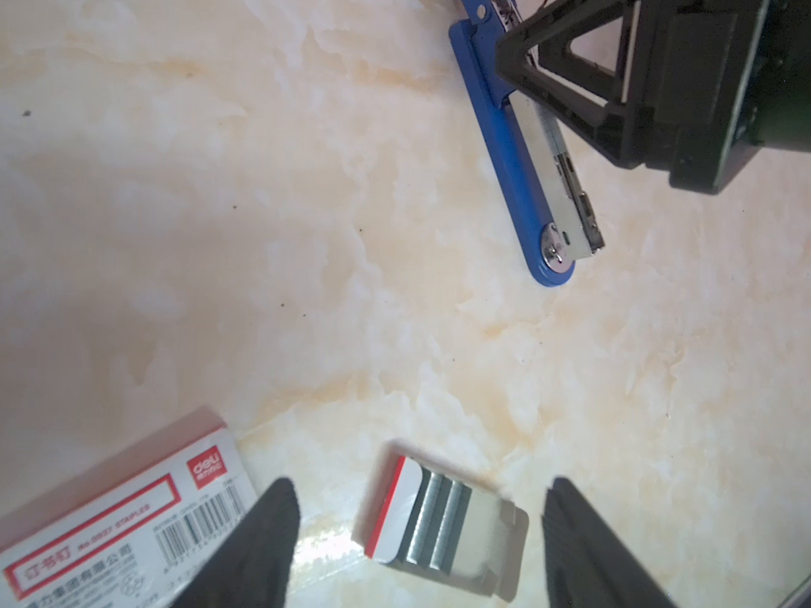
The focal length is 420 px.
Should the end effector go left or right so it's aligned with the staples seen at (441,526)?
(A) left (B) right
(B) right
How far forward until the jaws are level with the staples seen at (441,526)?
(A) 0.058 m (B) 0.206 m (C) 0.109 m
(A) 0.058 m
